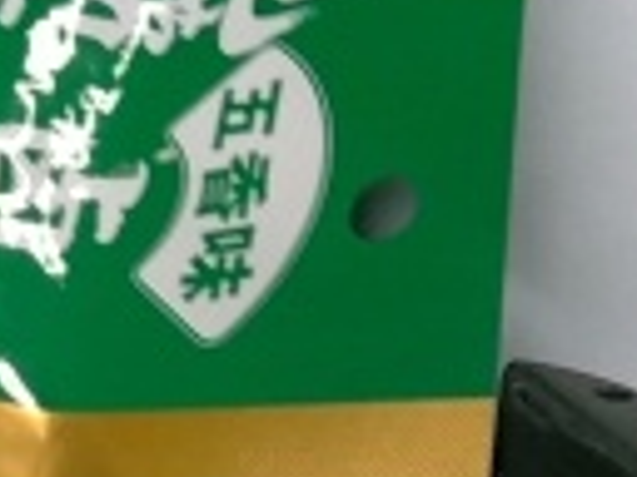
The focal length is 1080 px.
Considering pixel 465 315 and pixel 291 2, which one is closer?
pixel 465 315

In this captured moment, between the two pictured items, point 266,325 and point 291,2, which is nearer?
point 266,325

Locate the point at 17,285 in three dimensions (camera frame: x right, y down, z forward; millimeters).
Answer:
(-37, 6, 131)

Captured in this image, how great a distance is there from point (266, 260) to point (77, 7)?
5.5 centimetres

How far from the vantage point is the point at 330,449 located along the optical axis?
107mm

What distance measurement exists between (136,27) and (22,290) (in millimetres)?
42

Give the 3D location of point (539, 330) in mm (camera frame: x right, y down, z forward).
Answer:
(25, 11, 131)

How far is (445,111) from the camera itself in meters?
0.12

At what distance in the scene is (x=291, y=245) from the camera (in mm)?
121

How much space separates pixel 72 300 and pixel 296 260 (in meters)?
0.03

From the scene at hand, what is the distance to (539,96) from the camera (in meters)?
0.15

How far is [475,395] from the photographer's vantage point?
103mm

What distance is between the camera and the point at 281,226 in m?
0.12

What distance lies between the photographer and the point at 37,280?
131 mm

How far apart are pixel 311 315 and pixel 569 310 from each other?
1.31 inches

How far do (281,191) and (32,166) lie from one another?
36 millimetres

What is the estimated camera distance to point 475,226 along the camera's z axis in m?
0.11

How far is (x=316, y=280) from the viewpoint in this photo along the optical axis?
11.8 centimetres

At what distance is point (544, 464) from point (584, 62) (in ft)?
0.24

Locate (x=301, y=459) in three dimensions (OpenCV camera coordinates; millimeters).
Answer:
(-2, 22, 107)
